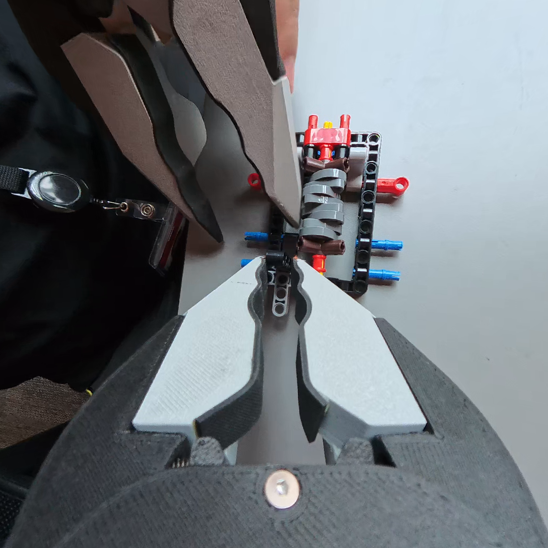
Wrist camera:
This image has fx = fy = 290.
### By what amount is point x=21, y=351 deeper than the table at pixel x=497, y=54 (cm)? Just the number.
6.2

### Say which is more distant from the camera: point x=52, y=378 or point x=364, y=154.
point x=52, y=378

### I want the one farther from the camera, point x=342, y=376 or the small black beam at pixel x=278, y=261.
small black beam at pixel x=278, y=261

### At what distance from the camera does point x=45, y=90 appear (cm)? Just the number.
19.5

### Work out how far point x=112, y=139 is from the camera's viewpoint. Report lengths in cm. Just the number.
13.9

### Give an estimate of the distance between point x=21, y=351 and point x=52, y=378. Report lengths in cm. Just the number.
9.1

### I'd like the distance from the camera to point x=122, y=87. Report lengths in cm. Just the number.
12.4

